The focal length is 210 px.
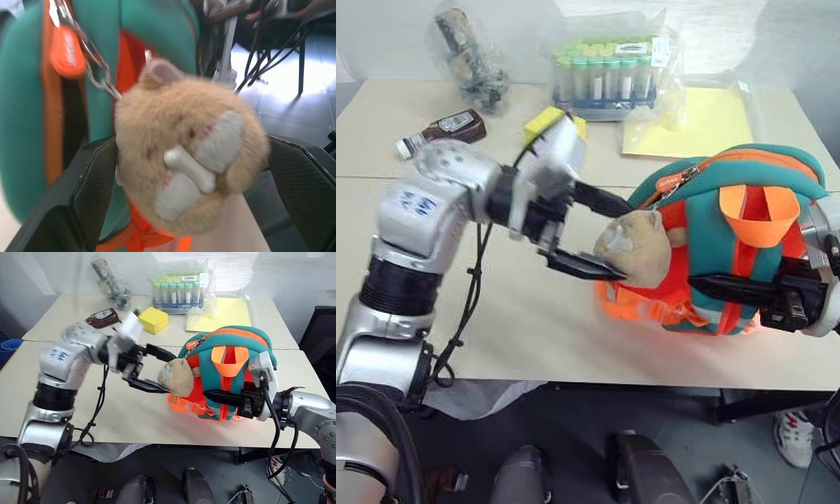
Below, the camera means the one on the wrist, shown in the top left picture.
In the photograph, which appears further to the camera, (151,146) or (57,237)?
(151,146)

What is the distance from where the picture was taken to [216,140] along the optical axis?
8.1 centimetres

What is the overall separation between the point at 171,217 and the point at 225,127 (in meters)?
0.044

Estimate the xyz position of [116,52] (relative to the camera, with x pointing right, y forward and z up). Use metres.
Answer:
(-0.024, 0.095, 0.034)

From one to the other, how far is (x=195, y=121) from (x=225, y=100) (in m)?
0.015

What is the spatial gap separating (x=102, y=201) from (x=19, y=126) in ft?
0.156

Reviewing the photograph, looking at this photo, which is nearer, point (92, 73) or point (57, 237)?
point (57, 237)

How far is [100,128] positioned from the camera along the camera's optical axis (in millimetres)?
94

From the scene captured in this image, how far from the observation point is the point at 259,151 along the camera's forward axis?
8.4 centimetres

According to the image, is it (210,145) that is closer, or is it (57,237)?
(57,237)

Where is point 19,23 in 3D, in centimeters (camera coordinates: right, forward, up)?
(-5.8, 8.0, 4.1)

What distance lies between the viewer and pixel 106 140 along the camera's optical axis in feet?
0.281

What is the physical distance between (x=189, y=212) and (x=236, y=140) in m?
0.035

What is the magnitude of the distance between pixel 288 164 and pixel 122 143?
0.066m

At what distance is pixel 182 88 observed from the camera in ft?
0.281

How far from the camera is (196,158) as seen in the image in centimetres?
8.4

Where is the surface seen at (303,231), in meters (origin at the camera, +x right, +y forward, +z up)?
(0.047, 0.071, -0.037)

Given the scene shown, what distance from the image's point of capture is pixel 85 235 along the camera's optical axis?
0.063m

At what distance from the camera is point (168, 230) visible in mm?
88

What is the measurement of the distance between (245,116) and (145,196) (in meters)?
0.053

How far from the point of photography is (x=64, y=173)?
6.5 centimetres
